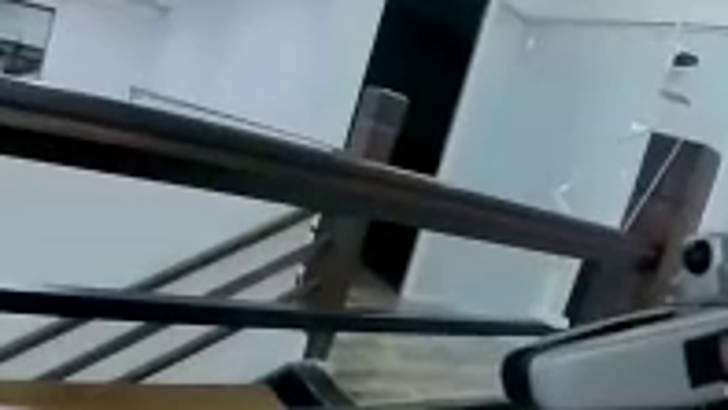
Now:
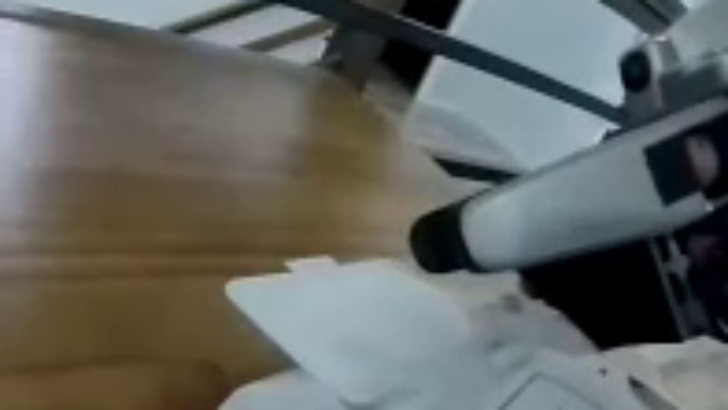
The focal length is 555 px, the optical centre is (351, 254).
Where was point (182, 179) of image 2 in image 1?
out of view
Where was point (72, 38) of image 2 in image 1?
out of view
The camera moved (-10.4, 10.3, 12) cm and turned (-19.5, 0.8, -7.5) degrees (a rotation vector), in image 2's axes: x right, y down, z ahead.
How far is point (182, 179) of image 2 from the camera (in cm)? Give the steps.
Match in image 1: out of view, so can't triangulate
Depth by eye ≈ 26.5 cm
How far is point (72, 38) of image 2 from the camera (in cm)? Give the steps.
Match in image 1: out of view, so can't triangulate
Depth by eye ≈ 35.7 cm
